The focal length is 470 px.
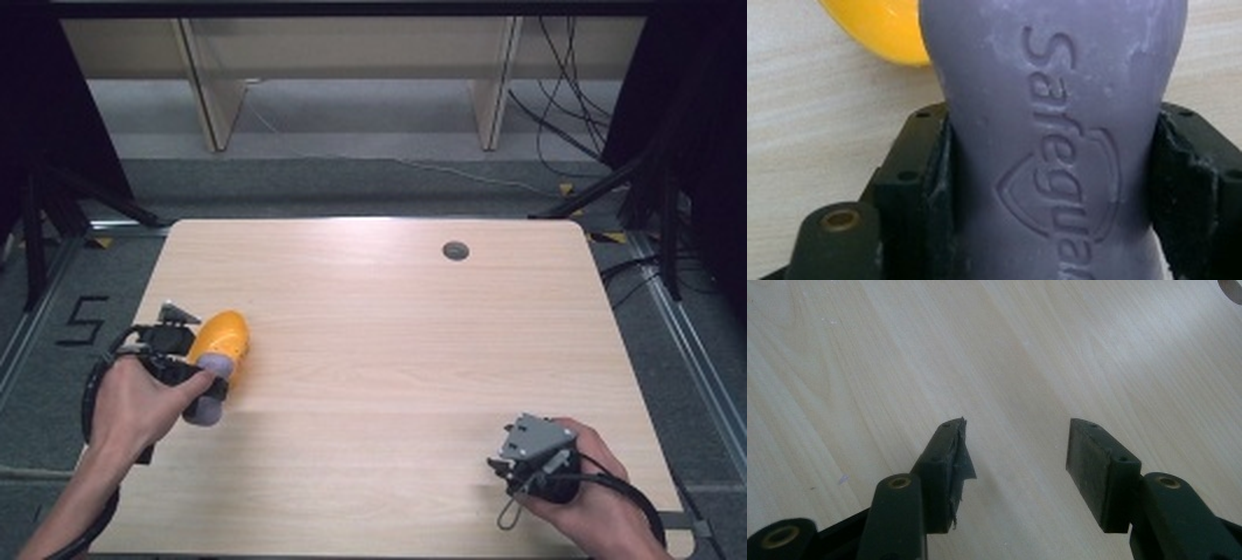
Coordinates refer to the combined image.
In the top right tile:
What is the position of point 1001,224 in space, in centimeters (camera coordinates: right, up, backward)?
(0.1, -1.5, -8.4)

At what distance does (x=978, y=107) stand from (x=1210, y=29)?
0.161m

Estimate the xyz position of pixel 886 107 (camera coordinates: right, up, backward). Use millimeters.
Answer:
(-42, 13, -188)

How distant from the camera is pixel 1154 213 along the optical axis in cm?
9.1

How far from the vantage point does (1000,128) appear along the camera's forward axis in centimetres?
7.9

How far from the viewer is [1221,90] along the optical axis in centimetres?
20.0

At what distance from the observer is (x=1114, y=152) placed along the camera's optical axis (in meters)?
0.080

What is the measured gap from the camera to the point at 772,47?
18.3 cm

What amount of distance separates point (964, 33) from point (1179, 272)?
2.16 inches

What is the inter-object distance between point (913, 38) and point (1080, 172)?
87 millimetres

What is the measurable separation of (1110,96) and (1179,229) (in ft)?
0.088

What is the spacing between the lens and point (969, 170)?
0.085 metres

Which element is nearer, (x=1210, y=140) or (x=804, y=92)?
(x=1210, y=140)

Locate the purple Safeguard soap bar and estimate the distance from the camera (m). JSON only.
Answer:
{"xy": [1052, 137], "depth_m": 0.078}

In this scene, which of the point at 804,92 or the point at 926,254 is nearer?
the point at 926,254

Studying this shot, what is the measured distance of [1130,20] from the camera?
71 mm

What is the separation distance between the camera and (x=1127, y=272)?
0.087m

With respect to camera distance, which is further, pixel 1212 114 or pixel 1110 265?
pixel 1212 114
